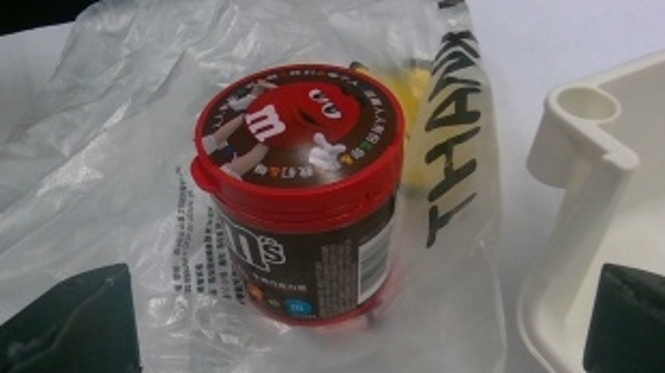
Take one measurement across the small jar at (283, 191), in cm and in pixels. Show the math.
Actual size ≈ 6.1 cm
Endpoints: (196, 181), (396, 205)
Apparent size = √((396 - 196)² + (205 - 181)²) = 201 px
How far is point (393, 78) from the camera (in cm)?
25.4
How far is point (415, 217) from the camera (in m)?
0.189
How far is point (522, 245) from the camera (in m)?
0.203
